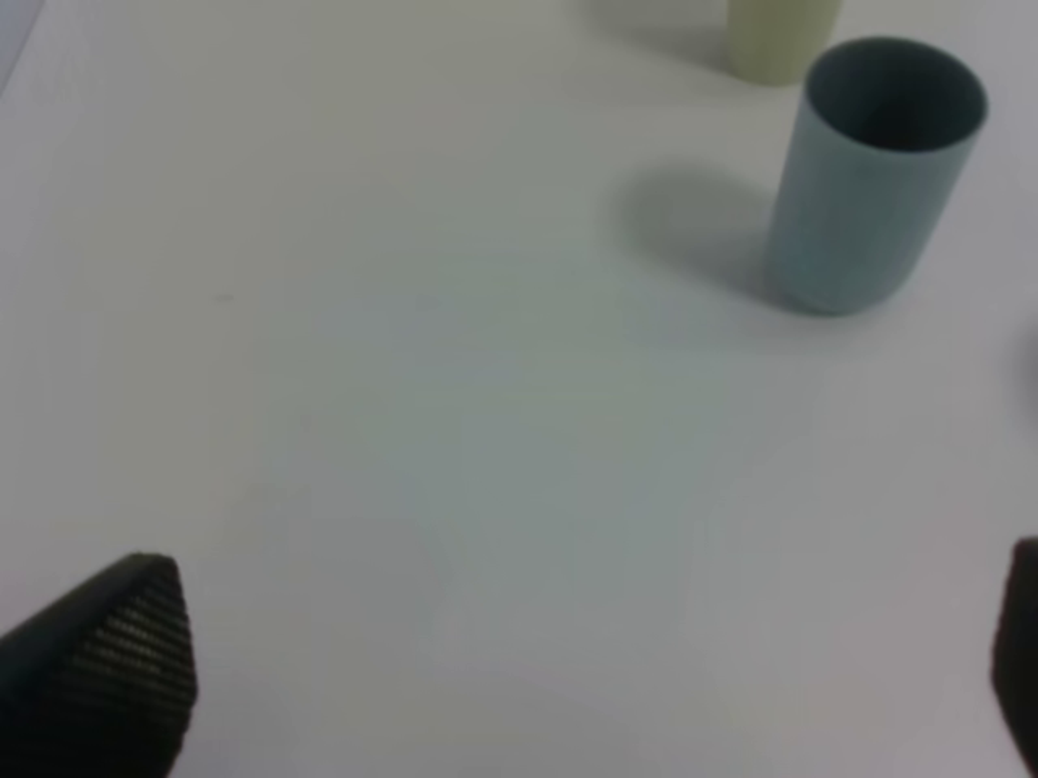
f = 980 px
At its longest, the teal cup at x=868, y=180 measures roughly 12cm.
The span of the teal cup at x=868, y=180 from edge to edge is 7cm.
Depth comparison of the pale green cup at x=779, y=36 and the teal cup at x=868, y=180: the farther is the pale green cup.
